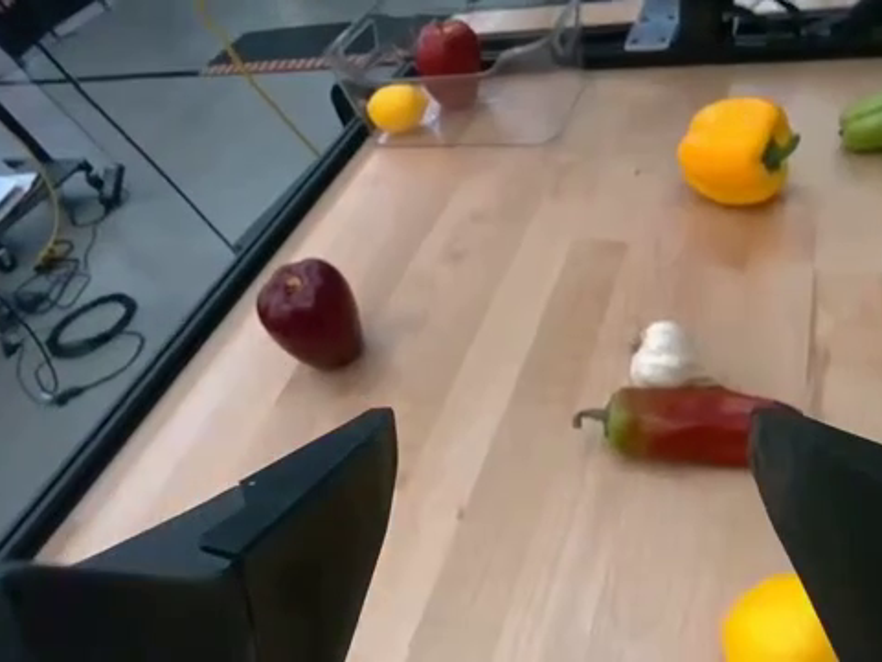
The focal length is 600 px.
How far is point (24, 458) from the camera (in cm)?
172.2
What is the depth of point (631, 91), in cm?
64.2
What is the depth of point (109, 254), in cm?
236.1
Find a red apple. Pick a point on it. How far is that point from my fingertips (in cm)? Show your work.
Where the fingertips would meet: at (568, 441), depth ≈ 11.0 cm
Red apple: at (307, 309), depth ≈ 42.3 cm
Ahead = object depth - fingertip depth = 42.3 - 11.0 = 31.3 cm
Right of the fingertips ≈ -15.6 cm
Down from the fingertips ≈ -3.9 cm
Straight-line distance = √(ahead² + right² + down²) = √(31.3² + (-15.6)² + (-3.9)²) = 35.2 cm
